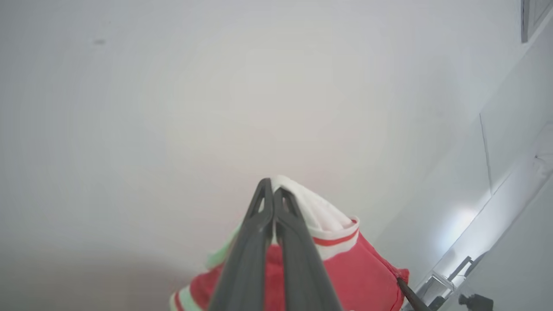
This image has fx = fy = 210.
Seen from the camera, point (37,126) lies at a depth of 0.22 m.
